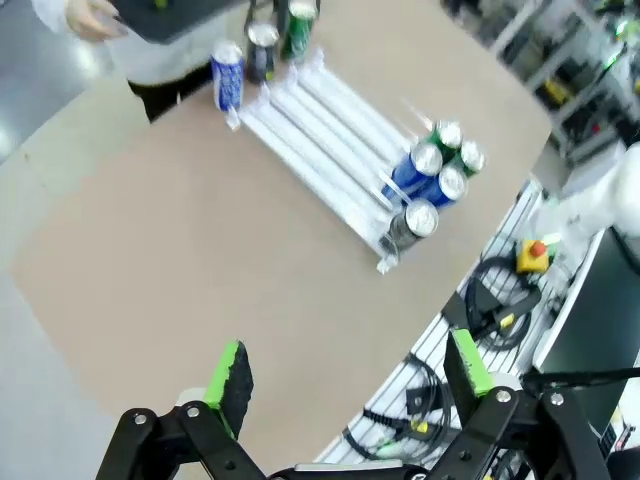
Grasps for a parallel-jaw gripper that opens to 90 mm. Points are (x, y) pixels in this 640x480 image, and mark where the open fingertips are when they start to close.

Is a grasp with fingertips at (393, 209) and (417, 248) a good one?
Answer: Yes

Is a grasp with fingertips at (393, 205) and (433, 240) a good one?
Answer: Yes

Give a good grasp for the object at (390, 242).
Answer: [[394, 210], [430, 238]]

